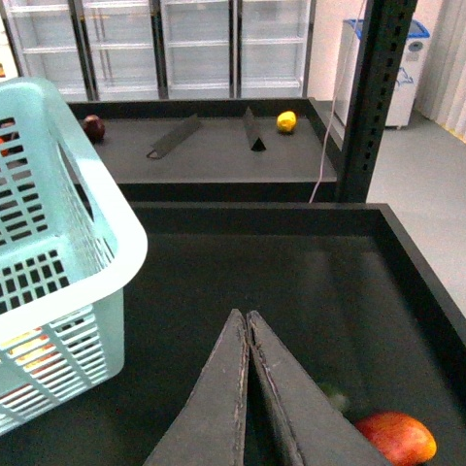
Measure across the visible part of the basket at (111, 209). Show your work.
True span ≈ 30.2 cm
Edges: (24, 79), (24, 422)
Span in the image = 422 − 79 = 343 px
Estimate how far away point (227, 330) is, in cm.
8.8
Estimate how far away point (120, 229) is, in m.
0.23
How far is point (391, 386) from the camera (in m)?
0.53
